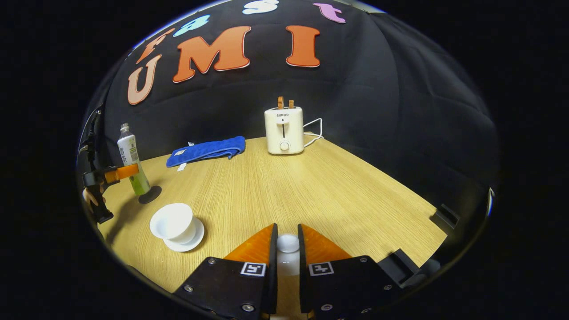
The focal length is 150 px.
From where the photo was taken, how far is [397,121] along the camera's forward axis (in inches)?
23.36

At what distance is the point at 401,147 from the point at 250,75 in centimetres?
93.7

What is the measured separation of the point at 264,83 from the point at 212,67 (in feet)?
0.94

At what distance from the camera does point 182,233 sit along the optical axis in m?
0.13

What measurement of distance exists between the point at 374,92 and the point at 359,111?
17.1 cm

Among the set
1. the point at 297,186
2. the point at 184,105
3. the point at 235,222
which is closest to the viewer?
the point at 235,222

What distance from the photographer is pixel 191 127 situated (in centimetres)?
59.0

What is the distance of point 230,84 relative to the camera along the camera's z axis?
0.53m

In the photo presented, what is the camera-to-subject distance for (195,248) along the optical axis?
0.496ft

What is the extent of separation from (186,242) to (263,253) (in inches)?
5.90

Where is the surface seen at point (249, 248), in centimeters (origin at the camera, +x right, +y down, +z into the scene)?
(-2.9, 7.9, 9.5)

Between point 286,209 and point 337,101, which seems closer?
point 286,209

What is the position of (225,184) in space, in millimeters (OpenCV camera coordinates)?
(-153, 59, 344)

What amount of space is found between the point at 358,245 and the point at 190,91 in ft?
2.76

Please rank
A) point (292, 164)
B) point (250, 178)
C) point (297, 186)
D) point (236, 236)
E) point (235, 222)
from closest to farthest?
point (236, 236) → point (235, 222) → point (297, 186) → point (250, 178) → point (292, 164)

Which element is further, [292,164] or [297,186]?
[292,164]

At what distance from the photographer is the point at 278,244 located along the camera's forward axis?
11.3 centimetres

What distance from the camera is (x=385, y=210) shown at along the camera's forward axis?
0.21 m

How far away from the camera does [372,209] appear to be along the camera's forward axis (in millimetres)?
218

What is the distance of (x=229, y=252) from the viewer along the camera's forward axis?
156mm

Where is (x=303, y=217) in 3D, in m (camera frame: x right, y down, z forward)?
(0.032, 0.103, 0.225)

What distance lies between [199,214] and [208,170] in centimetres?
23.3

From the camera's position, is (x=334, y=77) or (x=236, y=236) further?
(x=334, y=77)
